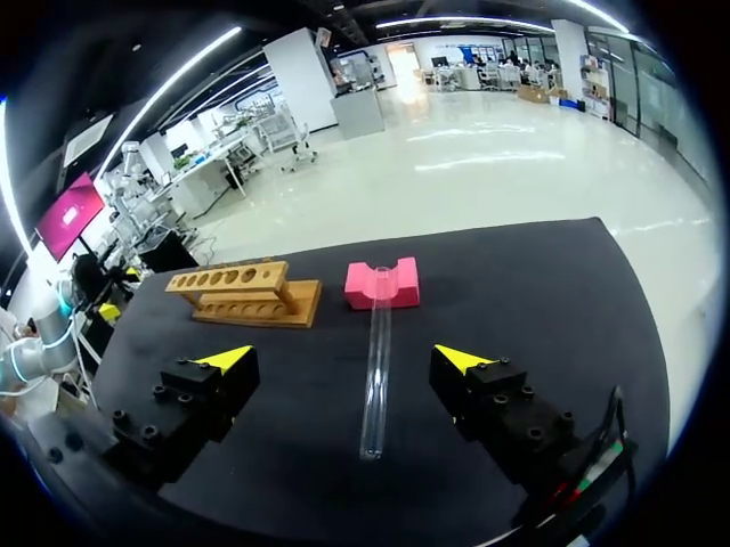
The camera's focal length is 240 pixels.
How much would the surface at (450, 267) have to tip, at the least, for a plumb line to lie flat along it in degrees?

90

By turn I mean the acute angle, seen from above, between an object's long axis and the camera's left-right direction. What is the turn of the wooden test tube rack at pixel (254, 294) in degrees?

5

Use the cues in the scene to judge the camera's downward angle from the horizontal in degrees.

45

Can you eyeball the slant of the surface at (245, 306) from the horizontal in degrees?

5

